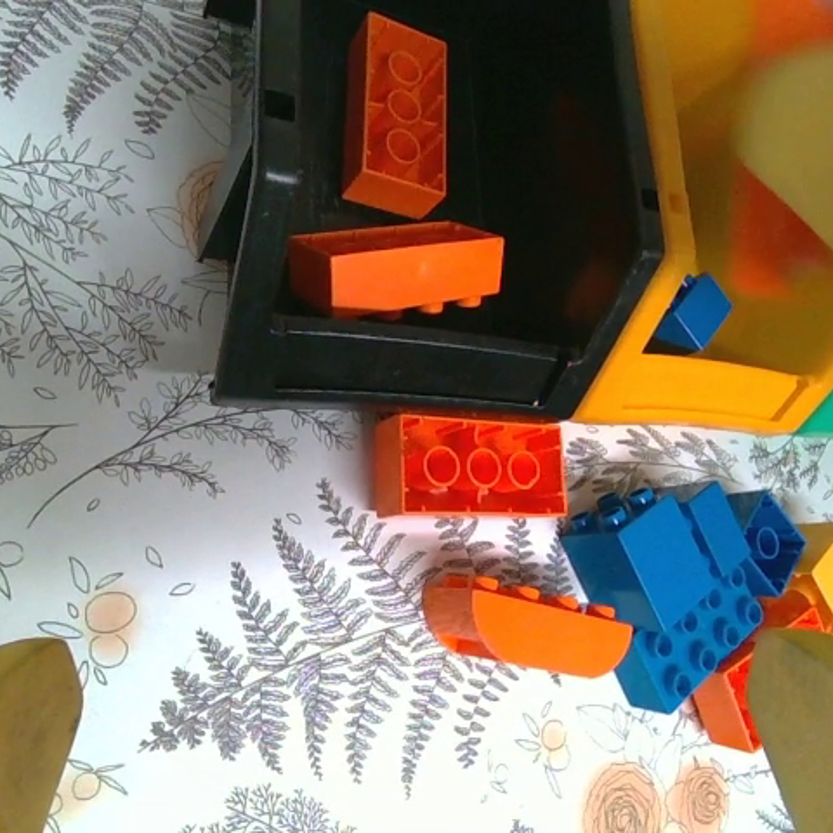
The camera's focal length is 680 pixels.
Query: Would 'it's to the left of the red-orange curved lego located at (476,616)' be a correct hint for locating the blue brick located at (665,663) in this photo?
Result: No.
Query: An arrow drawn on the photo from the blue brick located at (665,663) to the red-orange curved lego located at (476,616) points which way horizontally, right or left?
Result: Left.
